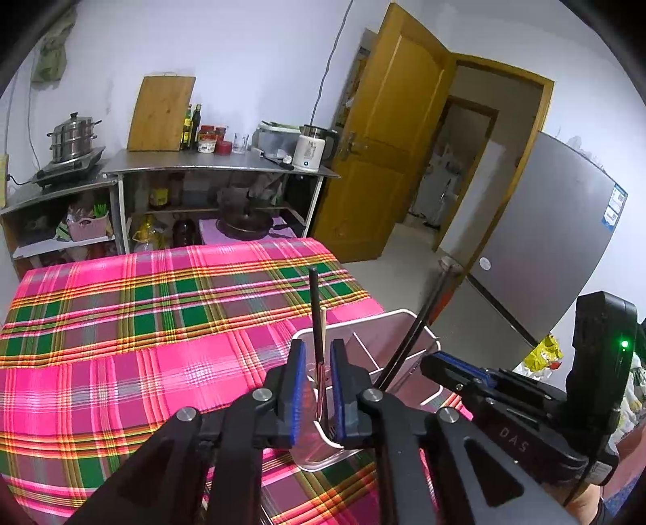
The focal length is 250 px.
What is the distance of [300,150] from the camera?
3.668ft

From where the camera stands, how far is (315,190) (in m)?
1.301

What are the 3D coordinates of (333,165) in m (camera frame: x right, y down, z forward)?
(0.074, -0.682, 1.330)

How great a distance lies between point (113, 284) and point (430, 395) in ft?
1.665

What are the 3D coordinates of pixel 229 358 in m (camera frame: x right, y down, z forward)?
(-0.121, 0.101, 0.306)

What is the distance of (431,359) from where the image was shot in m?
0.172

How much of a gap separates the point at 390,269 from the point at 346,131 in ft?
4.218

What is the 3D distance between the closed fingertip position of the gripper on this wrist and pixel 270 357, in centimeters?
22.1

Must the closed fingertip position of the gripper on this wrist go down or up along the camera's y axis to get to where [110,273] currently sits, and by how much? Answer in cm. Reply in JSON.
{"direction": "up", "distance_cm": 5.2}

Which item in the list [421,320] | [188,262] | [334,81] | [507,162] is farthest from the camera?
[507,162]

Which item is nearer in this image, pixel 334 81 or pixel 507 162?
pixel 334 81

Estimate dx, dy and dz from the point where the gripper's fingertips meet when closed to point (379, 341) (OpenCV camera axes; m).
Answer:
(0.067, 0.032, 0.143)

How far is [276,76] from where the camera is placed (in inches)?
43.03

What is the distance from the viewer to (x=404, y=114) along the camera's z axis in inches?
51.56

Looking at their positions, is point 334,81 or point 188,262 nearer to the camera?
point 188,262

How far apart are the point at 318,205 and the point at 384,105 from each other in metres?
0.789

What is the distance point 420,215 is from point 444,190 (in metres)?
0.662

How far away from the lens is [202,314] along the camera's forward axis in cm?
34.7

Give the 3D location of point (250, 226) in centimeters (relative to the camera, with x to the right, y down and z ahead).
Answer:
(-37.2, -30.2, 127.1)

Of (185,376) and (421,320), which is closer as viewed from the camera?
(421,320)

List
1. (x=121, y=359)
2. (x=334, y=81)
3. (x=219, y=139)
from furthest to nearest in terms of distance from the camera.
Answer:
1. (x=334, y=81)
2. (x=219, y=139)
3. (x=121, y=359)

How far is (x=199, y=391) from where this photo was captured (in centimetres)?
25.5

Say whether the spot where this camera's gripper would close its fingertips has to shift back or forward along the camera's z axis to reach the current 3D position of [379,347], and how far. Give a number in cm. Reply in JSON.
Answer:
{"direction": "forward", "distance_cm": 15.3}

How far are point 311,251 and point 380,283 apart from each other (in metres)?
1.438

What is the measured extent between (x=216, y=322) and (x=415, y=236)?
10.559 ft

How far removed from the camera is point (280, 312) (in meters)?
0.403

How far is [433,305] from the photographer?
18.9cm
